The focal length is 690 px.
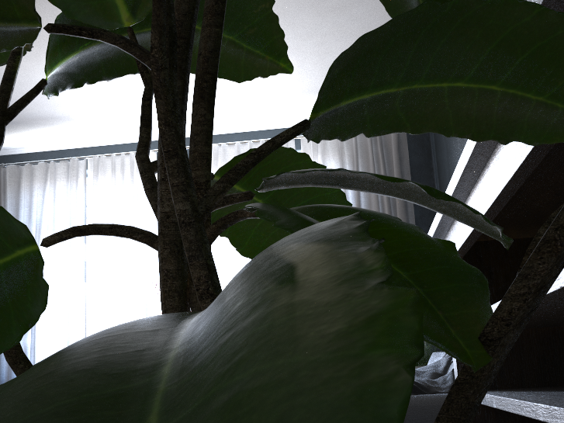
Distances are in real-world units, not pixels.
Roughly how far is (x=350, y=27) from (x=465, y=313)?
4638mm

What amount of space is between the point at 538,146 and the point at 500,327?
0.91m

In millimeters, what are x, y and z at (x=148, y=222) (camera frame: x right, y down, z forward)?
(-1197, 97, 6146)

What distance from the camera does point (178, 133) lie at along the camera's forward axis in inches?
13.7

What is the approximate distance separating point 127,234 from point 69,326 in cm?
599

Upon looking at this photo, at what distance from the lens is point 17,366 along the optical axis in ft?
1.50

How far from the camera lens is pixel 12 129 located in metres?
6.20

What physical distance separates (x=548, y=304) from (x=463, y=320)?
4.17ft

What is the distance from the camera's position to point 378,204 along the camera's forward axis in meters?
5.92

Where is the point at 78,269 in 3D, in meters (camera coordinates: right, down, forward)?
(-1.85, 0.53, 6.20)

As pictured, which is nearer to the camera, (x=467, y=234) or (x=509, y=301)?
(x=509, y=301)

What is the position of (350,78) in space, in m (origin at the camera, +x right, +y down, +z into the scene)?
(0.04, -0.07, 0.38)

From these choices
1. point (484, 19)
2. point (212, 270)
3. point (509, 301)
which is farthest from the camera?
point (484, 19)

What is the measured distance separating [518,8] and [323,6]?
4.25 meters

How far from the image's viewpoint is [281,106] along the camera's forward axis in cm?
605

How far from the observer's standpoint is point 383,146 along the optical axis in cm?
608

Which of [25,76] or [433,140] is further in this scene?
[433,140]

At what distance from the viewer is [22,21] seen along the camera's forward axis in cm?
38

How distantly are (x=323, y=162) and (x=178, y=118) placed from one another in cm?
575

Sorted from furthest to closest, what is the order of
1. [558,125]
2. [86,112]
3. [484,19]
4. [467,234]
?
[86,112]
[467,234]
[558,125]
[484,19]

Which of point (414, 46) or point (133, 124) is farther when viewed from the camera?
point (133, 124)

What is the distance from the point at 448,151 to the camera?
17.0ft

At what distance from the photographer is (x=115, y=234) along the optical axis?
1.30ft
